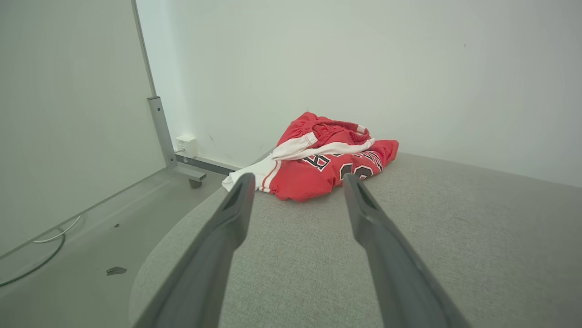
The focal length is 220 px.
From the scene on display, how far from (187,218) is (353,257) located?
0.812ft

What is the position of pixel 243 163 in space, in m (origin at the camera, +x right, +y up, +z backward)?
(-0.206, -0.025, -0.976)

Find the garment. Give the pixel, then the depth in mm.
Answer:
(327, 159), 340 mm

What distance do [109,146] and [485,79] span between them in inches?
44.81

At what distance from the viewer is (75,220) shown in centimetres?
72.7

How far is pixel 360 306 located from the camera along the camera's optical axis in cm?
21.3

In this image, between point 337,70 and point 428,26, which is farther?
point 337,70

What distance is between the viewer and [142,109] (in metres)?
0.827

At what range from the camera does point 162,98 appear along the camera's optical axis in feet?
2.972

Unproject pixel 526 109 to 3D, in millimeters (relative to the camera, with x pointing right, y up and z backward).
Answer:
(591, 122, -526)

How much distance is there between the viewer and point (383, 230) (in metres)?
0.073

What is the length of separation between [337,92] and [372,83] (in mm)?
105

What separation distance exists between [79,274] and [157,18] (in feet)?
2.919

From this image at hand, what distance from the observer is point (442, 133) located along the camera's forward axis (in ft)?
2.047

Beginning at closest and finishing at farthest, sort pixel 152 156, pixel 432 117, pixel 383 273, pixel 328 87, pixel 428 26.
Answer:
pixel 383 273 → pixel 428 26 → pixel 432 117 → pixel 328 87 → pixel 152 156

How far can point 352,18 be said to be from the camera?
610 mm

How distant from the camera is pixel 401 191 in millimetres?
349

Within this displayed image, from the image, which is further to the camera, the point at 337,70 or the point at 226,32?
the point at 226,32
